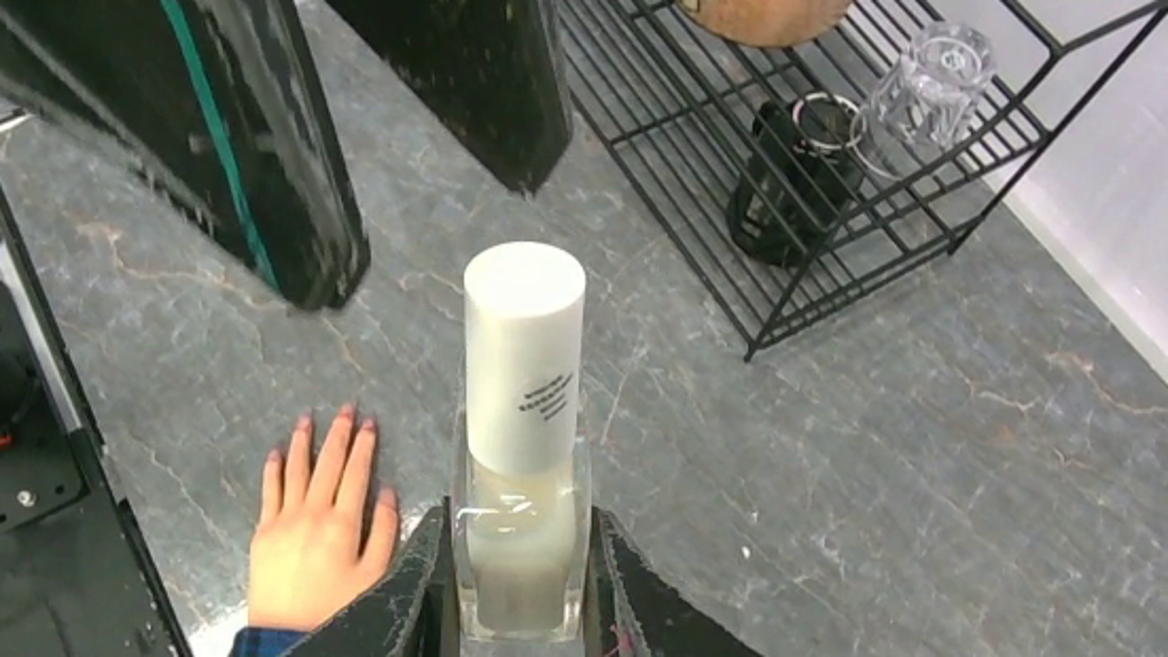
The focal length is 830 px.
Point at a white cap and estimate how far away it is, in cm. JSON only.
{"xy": [524, 285], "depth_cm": 10.4}
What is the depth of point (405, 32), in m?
0.122
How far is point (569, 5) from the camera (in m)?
0.738
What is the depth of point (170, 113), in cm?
8.6
